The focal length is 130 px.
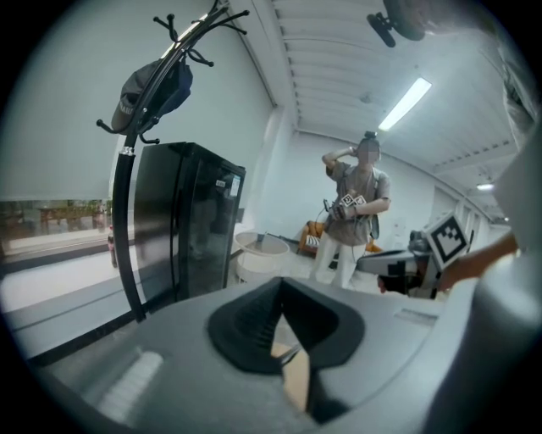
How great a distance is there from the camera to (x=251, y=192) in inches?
79.71

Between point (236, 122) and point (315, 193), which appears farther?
point (315, 193)

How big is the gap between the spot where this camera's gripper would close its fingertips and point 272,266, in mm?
1390

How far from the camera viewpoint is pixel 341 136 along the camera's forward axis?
2.514 metres

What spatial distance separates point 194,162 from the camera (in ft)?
1.161

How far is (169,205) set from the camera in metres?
0.351

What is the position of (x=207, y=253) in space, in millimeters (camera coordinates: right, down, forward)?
(-319, 188, 525)

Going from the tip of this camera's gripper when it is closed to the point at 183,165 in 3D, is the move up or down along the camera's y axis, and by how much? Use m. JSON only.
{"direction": "up", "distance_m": 0.201}

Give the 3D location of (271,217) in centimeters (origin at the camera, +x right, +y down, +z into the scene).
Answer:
(-12.5, 10.8, 294.0)

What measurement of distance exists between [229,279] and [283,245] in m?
0.687

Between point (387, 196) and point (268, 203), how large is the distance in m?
1.971

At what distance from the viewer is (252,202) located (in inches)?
79.92

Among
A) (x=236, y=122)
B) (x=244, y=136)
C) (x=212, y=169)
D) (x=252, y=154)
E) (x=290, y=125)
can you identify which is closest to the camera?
(x=212, y=169)

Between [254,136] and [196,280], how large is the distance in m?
1.840

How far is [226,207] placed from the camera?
601mm

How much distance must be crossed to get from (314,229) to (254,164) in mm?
1682

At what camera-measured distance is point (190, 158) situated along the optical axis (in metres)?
0.335

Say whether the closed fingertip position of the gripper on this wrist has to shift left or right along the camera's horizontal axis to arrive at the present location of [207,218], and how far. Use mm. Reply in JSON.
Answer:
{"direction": "left", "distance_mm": 293}

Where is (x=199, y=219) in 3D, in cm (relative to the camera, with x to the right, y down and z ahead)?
(-29.5, 2.7, 44.1)

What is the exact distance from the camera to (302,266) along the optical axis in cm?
183.2

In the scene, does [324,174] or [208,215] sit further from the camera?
[324,174]

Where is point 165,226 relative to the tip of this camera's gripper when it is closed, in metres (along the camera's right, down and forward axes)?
(-0.396, -0.004, 0.251)

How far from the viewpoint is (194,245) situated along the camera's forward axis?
0.435 meters

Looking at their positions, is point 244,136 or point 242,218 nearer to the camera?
point 244,136

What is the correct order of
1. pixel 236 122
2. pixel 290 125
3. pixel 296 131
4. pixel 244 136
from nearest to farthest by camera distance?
pixel 236 122 → pixel 244 136 → pixel 290 125 → pixel 296 131

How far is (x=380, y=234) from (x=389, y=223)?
1.089 feet

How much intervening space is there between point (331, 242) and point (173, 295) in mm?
1058
